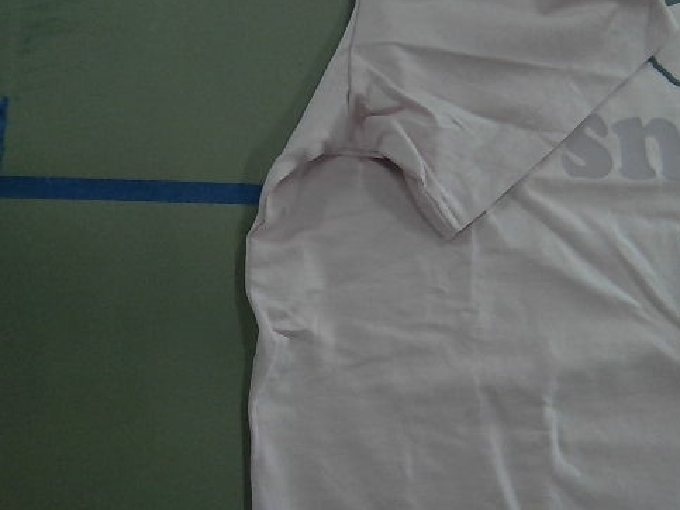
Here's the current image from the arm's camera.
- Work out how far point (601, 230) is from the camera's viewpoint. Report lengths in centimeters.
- approx. 30.6 centimeters
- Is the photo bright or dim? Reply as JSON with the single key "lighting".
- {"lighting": "dim"}
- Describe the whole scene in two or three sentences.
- A pale pink T-shirt lies on a dull green surface, with one sleeve folded inward over the body. Part of some printed lettering shows on the shirt, and the fabric has several wrinkles. Strips of blue material that look like tape mark the surface on the left.
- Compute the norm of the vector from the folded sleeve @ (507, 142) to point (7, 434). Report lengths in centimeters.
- approx. 25.1 centimeters
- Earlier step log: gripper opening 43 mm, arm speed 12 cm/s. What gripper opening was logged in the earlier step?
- 43 mm
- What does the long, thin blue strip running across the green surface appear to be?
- Blue tape
